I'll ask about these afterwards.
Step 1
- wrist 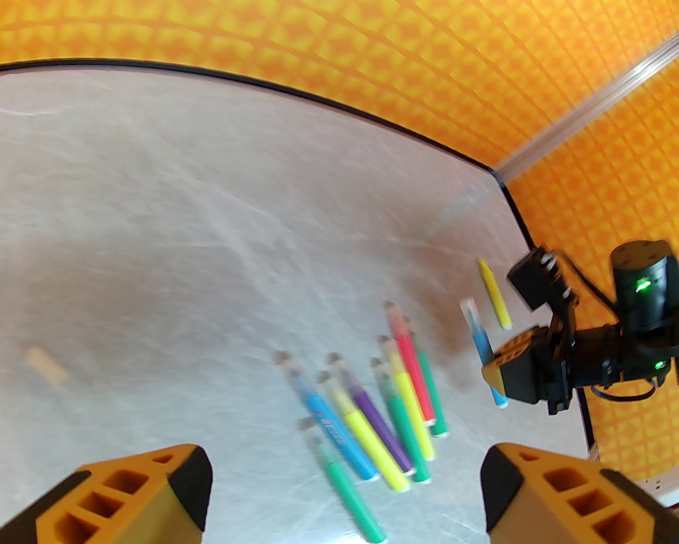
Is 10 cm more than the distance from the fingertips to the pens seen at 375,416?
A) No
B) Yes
A)

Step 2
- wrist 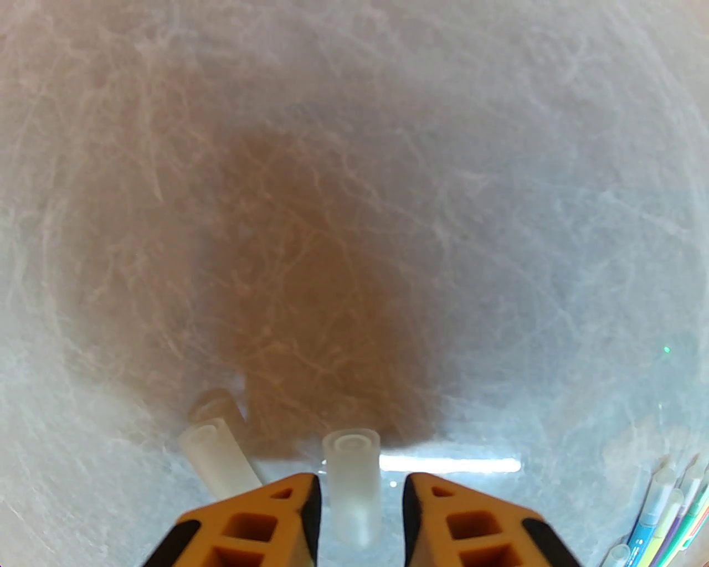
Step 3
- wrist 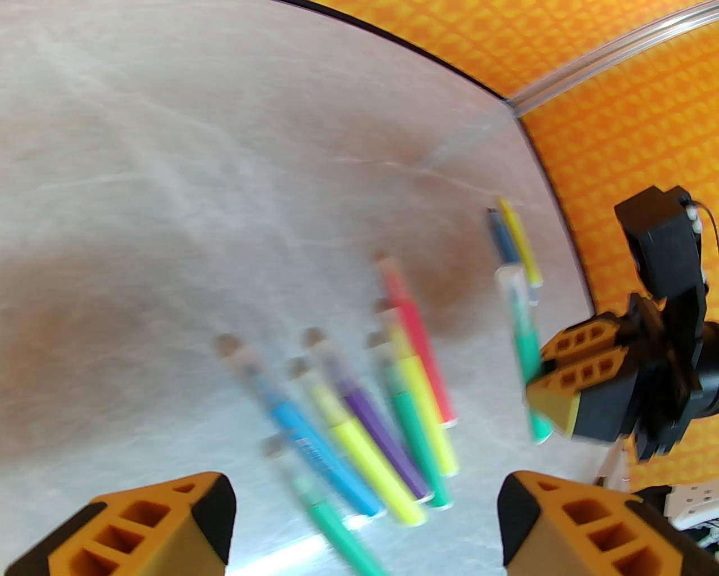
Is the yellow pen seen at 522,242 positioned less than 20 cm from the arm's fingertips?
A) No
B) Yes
A)

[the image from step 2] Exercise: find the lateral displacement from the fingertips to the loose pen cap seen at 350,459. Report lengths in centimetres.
right: 0.5 cm

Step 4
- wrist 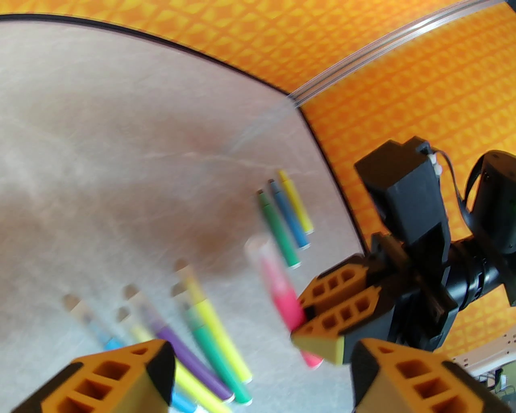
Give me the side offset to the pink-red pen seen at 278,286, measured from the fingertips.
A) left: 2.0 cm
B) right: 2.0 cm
B)

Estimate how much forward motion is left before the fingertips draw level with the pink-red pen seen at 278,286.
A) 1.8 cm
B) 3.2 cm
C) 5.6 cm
C)

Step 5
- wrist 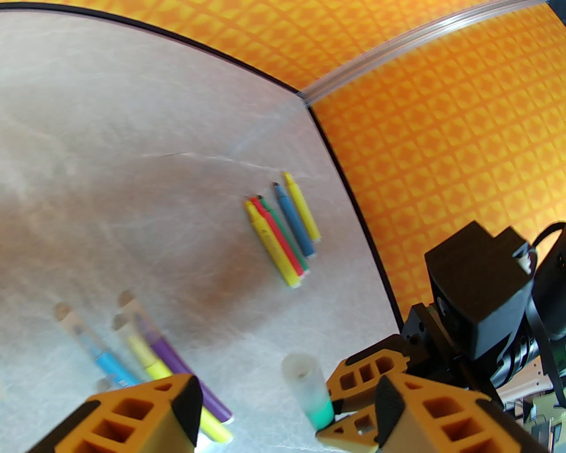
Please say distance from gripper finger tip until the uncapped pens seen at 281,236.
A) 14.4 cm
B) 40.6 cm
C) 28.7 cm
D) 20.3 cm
C)

